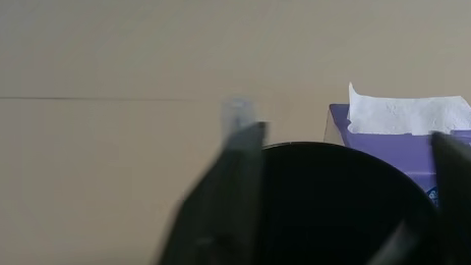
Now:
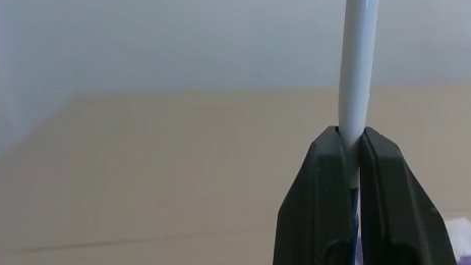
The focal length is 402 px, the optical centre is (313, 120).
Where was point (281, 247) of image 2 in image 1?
on the gripper
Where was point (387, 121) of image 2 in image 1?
[383, 22]
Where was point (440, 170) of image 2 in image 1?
[435, 70]
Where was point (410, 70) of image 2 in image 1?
out of view
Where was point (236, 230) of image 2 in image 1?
[206, 102]
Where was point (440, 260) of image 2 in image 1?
on the gripper
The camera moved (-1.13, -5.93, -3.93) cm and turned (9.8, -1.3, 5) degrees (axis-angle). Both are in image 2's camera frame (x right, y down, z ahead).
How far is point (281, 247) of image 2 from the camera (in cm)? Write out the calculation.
Same point in image 1: it moves with the camera, so can't triangulate
Depth by eye ~ 8.1 cm
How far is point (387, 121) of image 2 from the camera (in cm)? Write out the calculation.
Same point in image 1: (383, 22)
Lens distortion: small
Without the rotation = (383, 22) rotated by (-9.8, 1.3, -5) degrees = (385, 86)
Shift in y = 86 - 121 = -35 px
Pixels from centre = 86 - 120 = -34 px
Depth = (focal length * move down - pixels from centre * move ahead) / shift = (402 * (-5.93) - (-34) * (-3.93)) / (-35) = (-2383.86 - 133.62) / (-35) = -2517.48 / (-35) = 71.9 cm
